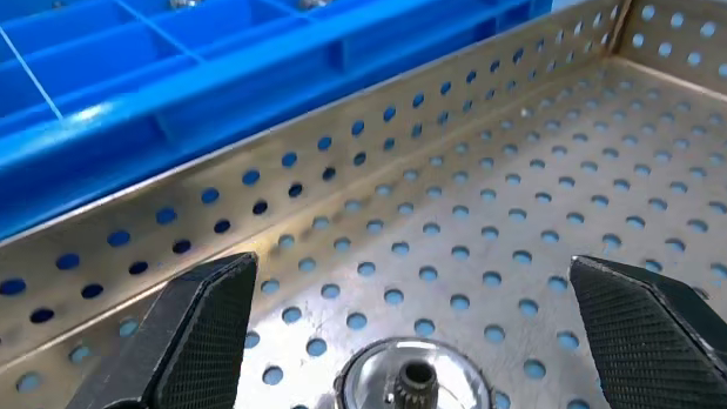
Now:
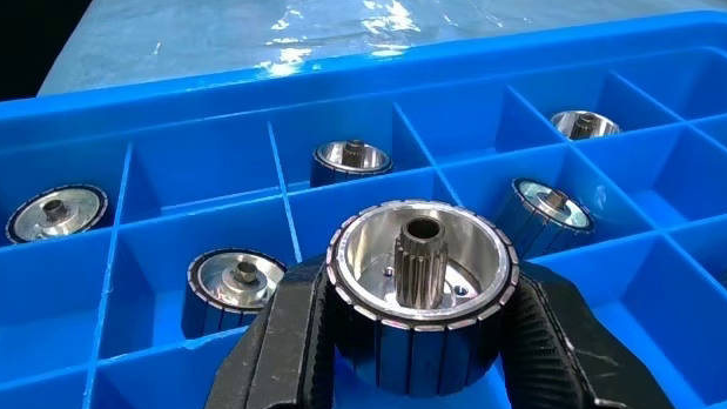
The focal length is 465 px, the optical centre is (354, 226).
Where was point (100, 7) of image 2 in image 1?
out of view
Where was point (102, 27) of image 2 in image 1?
out of view
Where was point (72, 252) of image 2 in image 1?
out of view
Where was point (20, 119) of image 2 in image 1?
out of view
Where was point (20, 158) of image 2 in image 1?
out of view
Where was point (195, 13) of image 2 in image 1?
out of view
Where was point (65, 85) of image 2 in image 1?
out of view
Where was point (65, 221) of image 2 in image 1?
out of view
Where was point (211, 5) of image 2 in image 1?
out of view
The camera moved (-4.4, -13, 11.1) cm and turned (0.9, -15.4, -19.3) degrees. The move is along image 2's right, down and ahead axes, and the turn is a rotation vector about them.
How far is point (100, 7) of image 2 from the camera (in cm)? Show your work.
Same point in image 1: out of view, so can't triangulate
Depth ≈ 43.6 cm
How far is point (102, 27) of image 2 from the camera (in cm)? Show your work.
Same point in image 1: out of view, so can't triangulate
Depth ≈ 39.7 cm
